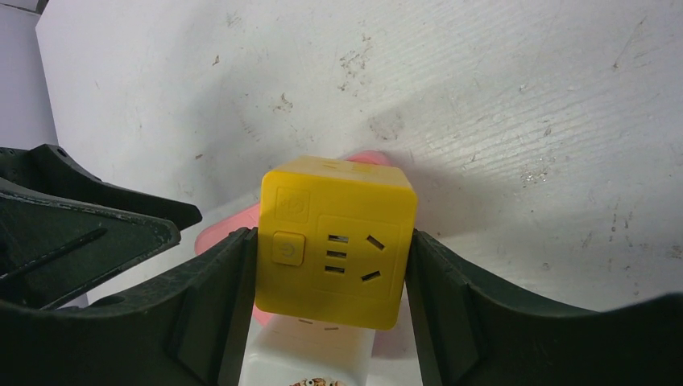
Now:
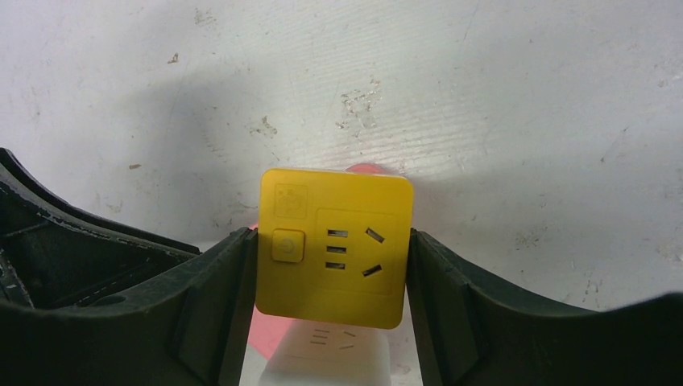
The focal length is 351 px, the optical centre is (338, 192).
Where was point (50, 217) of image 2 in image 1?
moved
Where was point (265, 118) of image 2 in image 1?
[283, 95]
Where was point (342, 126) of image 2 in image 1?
[343, 88]
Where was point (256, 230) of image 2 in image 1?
on the gripper
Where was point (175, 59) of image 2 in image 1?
[217, 61]
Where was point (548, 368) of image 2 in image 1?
on the gripper
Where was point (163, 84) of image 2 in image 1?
[210, 84]
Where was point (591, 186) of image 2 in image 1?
[605, 101]
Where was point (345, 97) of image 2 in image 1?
[342, 60]
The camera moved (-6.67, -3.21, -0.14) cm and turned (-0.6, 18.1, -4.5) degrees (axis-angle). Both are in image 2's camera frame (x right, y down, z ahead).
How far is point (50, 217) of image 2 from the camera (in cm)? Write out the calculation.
Same point in image 1: it moved, so can't triangulate
Depth ≈ 14.8 cm
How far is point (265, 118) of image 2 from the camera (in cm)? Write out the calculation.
Same point in image 1: (283, 95)
Lens distortion: small
Corrected for the turn = (283, 95) rotated by (0.6, -18.1, 4.5) degrees = (168, 71)
Shift in x = 168 - 265 = -97 px
Pixels from centre = 168 - 338 = -170 px
Depth = (focal length × move right - pixels from centre × move ahead) / shift = (351 × (-6.67) - (-170) × (-0.14)) / (-97) = (-2341.17 - 23.8) / (-97) = -2364.97 / (-97) = 24.4 cm
